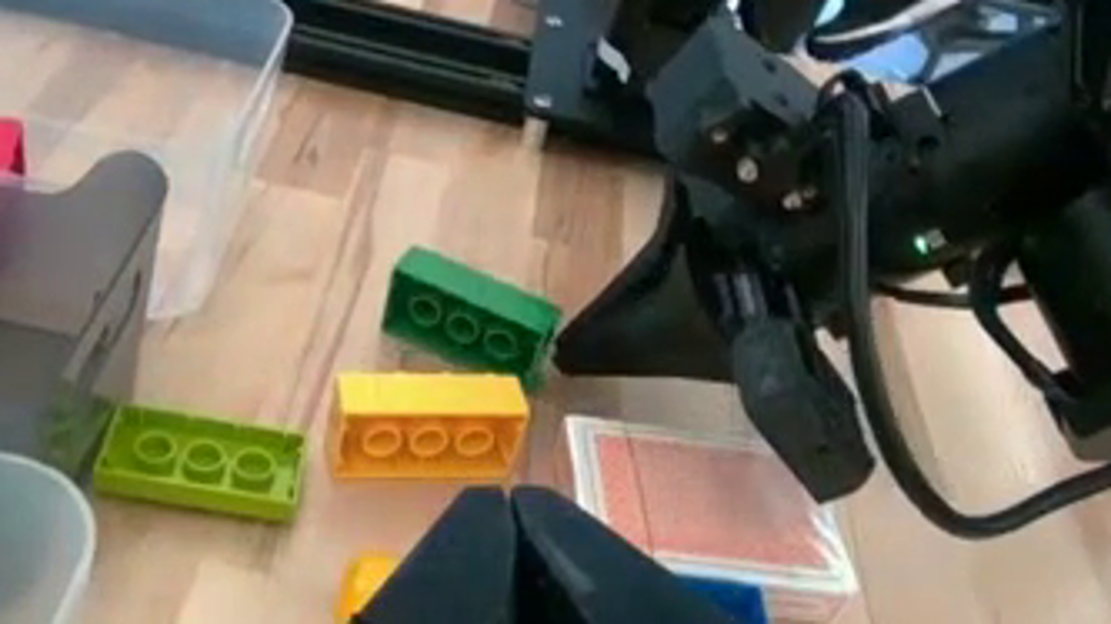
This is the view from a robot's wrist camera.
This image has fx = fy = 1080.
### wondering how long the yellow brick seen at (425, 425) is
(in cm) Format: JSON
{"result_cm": 6.6}

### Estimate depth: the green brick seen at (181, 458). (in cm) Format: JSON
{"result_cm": 35.5}

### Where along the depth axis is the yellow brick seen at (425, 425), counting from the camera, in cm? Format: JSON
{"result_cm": 36.1}

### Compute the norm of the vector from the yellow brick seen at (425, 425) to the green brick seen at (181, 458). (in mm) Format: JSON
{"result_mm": 81}

